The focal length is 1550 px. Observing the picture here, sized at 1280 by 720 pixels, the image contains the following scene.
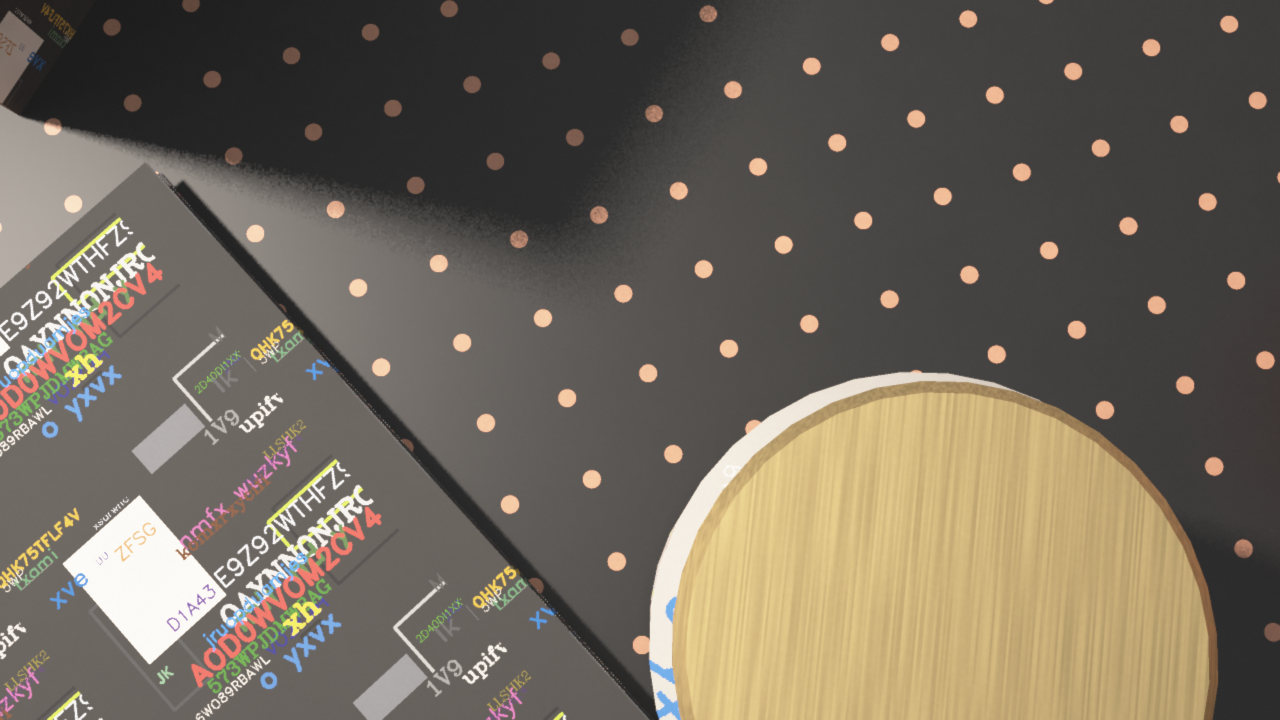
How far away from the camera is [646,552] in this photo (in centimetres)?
35.2

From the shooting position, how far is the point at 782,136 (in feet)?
1.196

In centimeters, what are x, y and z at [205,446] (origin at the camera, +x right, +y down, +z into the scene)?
(-9.7, 1.9, 34.5)

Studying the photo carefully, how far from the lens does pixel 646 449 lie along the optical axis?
35.5 cm

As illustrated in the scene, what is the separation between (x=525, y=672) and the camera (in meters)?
0.338

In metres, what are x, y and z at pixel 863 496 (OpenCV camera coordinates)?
(0.033, 0.020, 0.231)

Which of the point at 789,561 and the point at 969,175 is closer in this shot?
the point at 789,561

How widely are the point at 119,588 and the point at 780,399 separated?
15.4cm

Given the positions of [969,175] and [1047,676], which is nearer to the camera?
[1047,676]

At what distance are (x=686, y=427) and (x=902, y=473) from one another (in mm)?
127

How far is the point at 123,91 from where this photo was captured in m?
0.367

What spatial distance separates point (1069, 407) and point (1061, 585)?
13.3cm

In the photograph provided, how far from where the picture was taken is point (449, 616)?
1.115ft

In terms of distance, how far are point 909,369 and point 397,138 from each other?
0.132 meters

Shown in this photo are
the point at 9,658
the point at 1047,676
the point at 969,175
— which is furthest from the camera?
the point at 969,175

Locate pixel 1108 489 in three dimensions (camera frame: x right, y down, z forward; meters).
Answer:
(0.070, 0.019, 0.231)

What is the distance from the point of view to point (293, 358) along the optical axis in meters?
0.348

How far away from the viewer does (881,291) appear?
36.0cm

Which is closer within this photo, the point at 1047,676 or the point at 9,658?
the point at 1047,676

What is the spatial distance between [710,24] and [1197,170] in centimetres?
12.0

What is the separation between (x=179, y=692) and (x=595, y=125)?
15.9 centimetres

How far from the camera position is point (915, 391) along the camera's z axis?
23.4 cm

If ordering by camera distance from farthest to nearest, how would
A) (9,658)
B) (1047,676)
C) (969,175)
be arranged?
(969,175) → (9,658) → (1047,676)
